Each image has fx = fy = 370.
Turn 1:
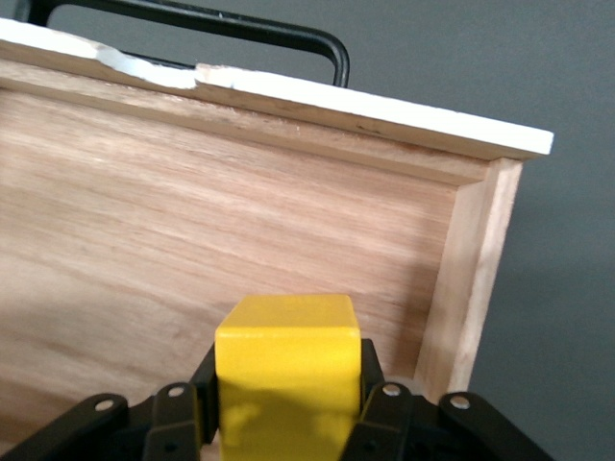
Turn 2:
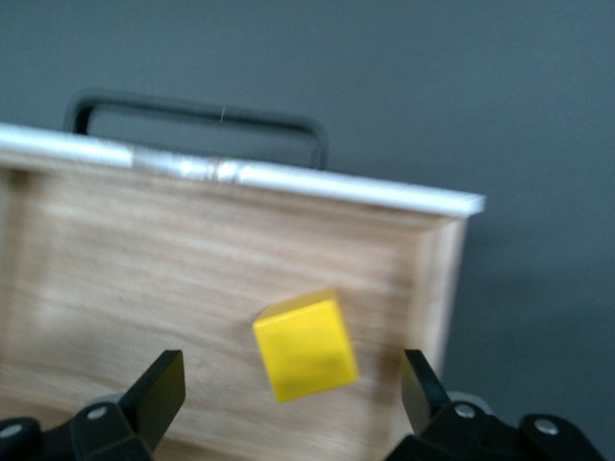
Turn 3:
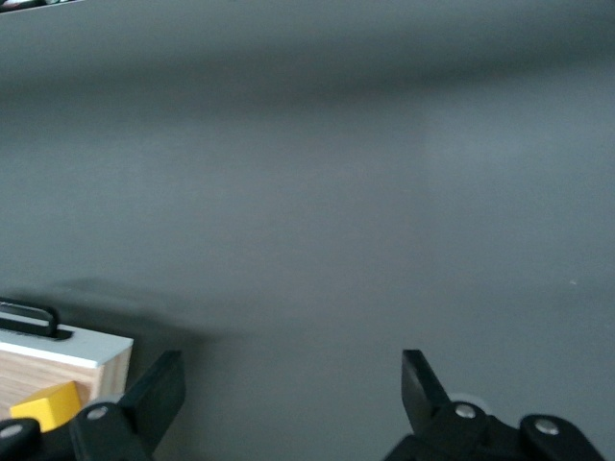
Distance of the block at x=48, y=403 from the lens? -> ~456 mm.
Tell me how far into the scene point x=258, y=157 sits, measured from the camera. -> ~553 mm.
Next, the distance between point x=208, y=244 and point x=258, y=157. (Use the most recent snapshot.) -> ~156 mm.
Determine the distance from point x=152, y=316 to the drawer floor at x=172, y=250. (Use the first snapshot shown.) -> ~43 mm.
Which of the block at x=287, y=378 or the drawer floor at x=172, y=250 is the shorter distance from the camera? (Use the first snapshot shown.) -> The block.
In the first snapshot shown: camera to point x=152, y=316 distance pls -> ~221 mm.
